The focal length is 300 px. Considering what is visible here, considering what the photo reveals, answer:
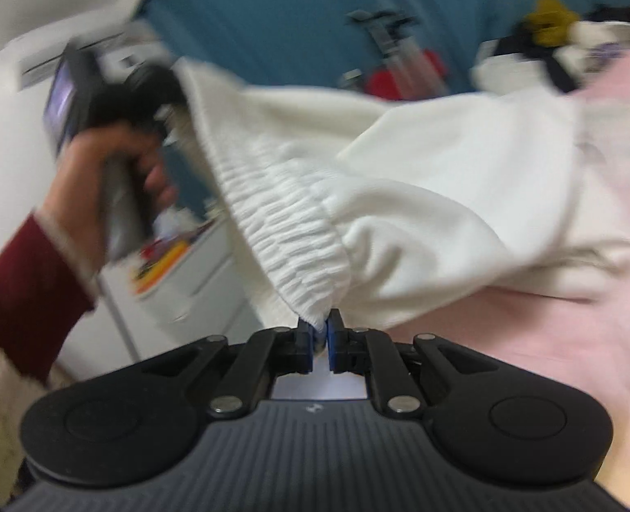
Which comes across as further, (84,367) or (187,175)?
(187,175)

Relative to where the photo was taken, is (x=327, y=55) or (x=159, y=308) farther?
(x=327, y=55)

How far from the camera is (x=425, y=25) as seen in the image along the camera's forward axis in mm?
1136

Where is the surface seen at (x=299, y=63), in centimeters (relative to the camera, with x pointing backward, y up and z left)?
(-156.0, 115.0, 9.3)

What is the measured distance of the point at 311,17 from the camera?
1329mm

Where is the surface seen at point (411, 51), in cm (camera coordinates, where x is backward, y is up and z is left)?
(-108.1, 90.3, -43.0)

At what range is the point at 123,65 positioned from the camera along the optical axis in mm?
1514

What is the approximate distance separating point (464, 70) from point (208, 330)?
69.85 inches

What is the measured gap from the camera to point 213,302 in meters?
1.293

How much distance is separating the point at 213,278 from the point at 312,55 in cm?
135.0

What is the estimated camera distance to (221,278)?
134.7cm

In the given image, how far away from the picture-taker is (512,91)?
31.28 inches

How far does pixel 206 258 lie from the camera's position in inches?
51.64

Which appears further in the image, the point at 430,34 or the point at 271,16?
the point at 271,16

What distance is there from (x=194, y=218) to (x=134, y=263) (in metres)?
0.459

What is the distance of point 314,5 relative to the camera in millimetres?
1266

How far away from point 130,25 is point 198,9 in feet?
2.077
